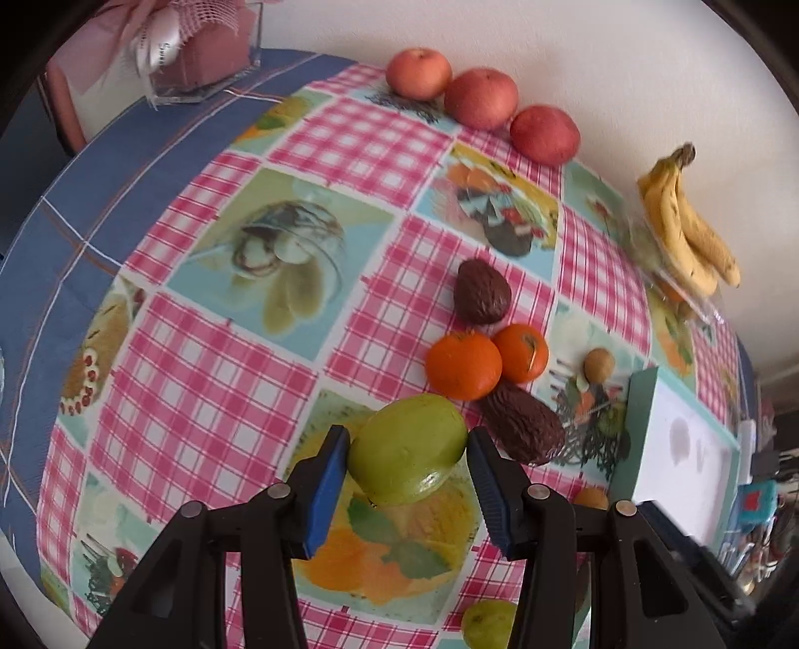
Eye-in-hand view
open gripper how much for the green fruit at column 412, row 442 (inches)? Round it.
2 inches.
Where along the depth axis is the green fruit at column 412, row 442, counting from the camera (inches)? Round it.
4 inches.
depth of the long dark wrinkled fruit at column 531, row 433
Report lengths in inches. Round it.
6 inches.
